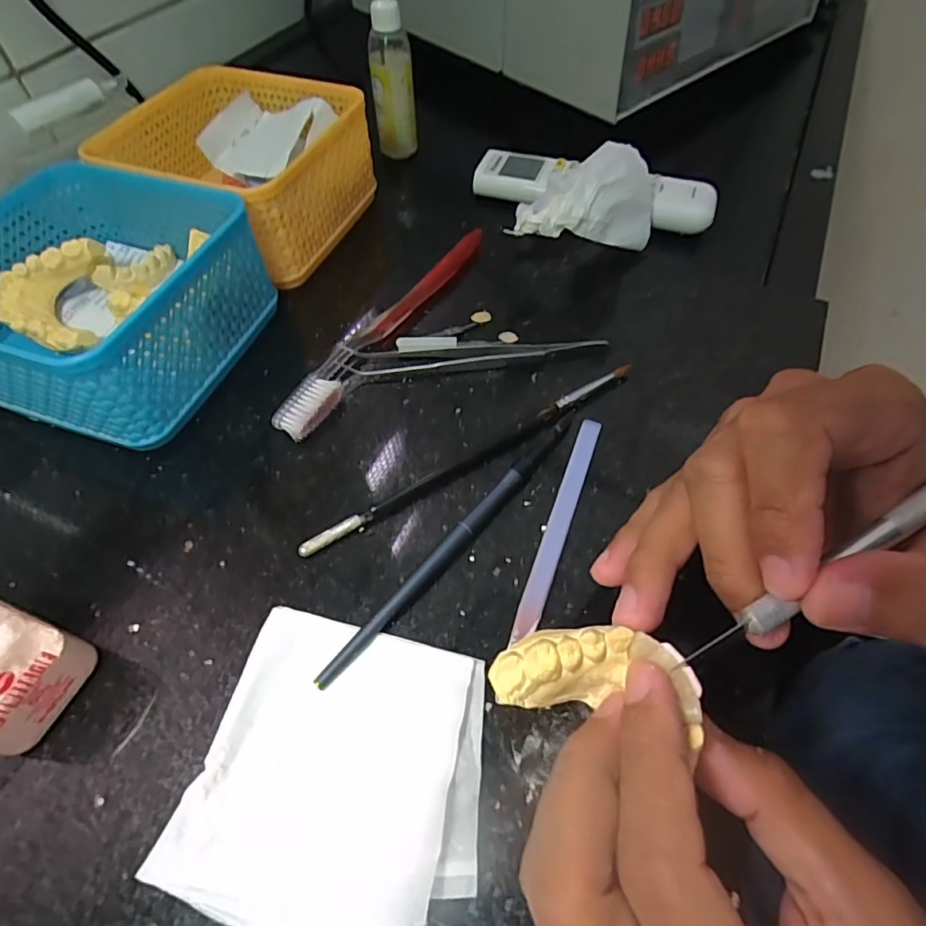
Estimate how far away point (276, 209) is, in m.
0.31
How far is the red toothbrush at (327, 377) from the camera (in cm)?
30.1
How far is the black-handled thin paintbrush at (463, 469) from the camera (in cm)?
25.4
